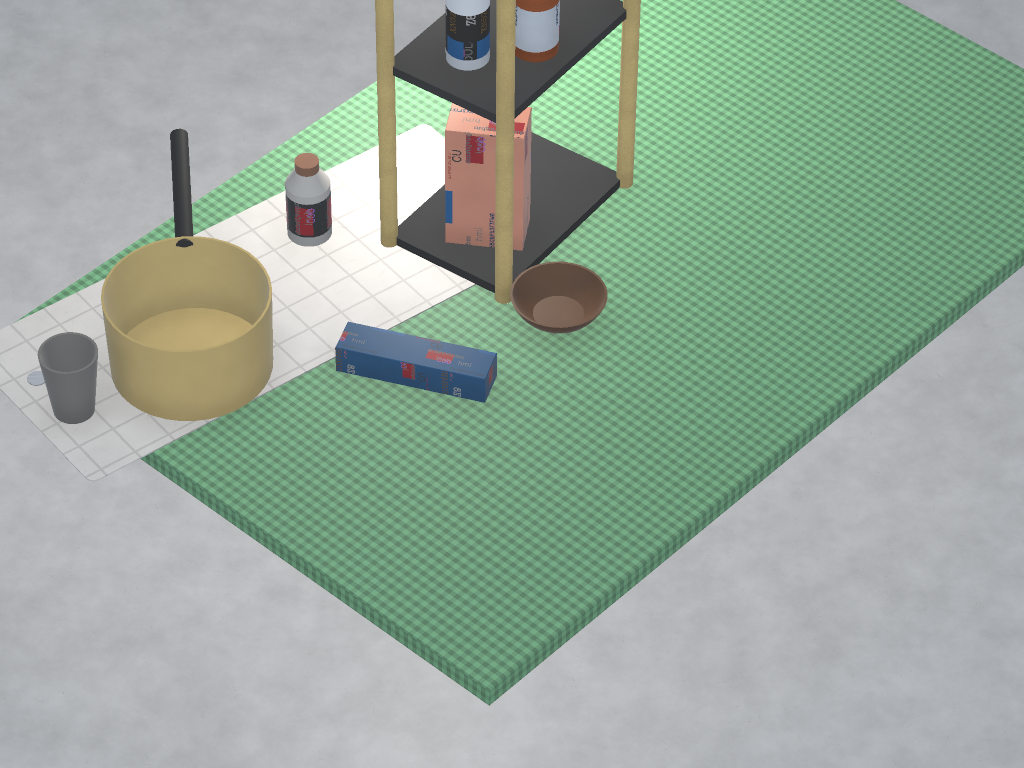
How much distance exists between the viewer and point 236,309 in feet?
13.839

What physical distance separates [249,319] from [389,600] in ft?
1.573

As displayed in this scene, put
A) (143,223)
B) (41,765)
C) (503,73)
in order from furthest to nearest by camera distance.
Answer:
(143,223), (41,765), (503,73)

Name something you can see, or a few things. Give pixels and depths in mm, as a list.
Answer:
- cup [70, 375]: 4027 mm
- bowl [558, 296]: 4258 mm

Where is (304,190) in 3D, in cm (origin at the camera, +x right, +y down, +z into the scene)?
(-25.3, -23.6, 426.4)

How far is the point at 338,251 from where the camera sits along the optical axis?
431.6cm

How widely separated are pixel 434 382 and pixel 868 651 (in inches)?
35.39

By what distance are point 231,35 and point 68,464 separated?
3.248 feet

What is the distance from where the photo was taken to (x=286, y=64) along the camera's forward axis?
5.605 metres

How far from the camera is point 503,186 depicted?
411.9 centimetres

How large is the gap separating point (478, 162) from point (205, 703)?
35.17 inches

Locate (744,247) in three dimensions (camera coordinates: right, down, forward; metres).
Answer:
(0.288, -0.169, 4.331)

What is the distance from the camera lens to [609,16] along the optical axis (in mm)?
4200

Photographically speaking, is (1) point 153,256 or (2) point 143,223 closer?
(1) point 153,256

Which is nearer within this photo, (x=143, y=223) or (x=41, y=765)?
(x=41, y=765)

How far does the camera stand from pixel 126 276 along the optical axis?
4150mm

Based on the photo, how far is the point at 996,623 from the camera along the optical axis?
475.6 centimetres

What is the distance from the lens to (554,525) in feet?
13.086
